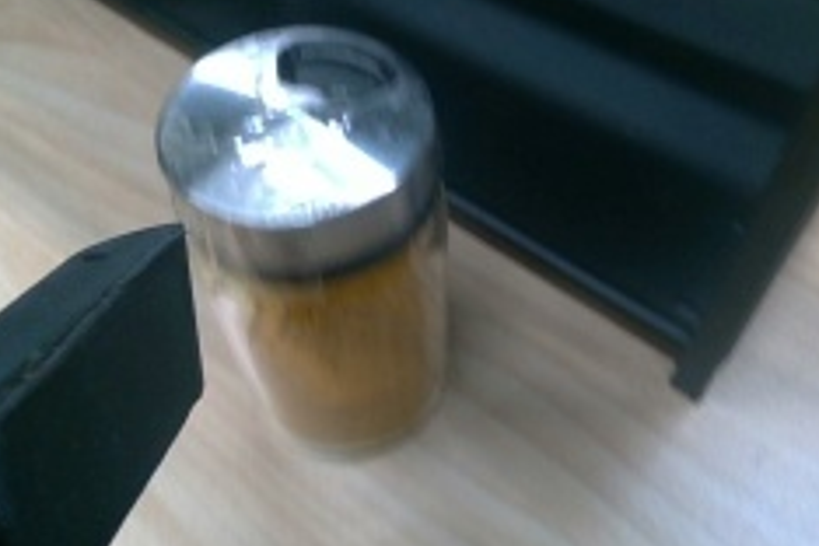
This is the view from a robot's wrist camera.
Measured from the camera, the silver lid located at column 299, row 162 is 142 millimetres away.
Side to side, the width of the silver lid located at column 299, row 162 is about 51 millimetres.
